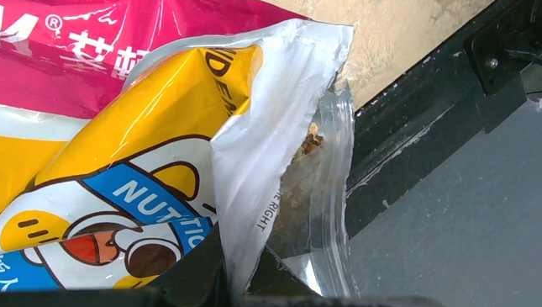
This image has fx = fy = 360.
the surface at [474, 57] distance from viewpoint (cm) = 37.7
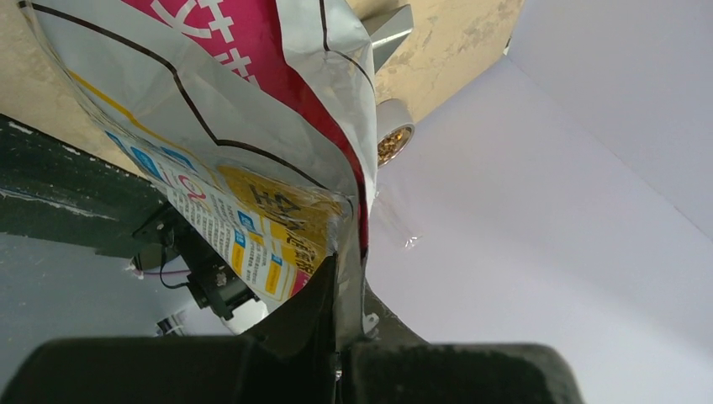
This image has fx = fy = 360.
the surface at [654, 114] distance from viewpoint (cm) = 67.6
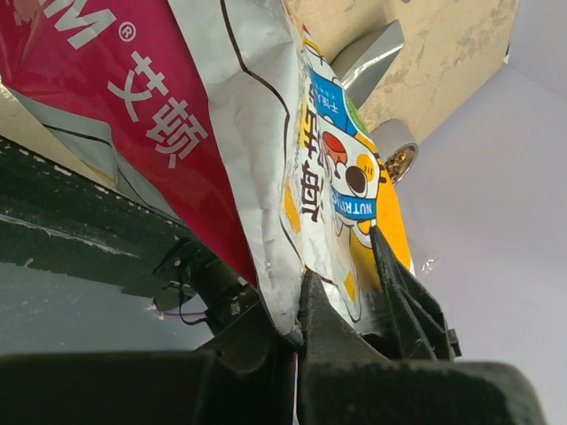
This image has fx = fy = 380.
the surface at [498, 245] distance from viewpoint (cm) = 74.8
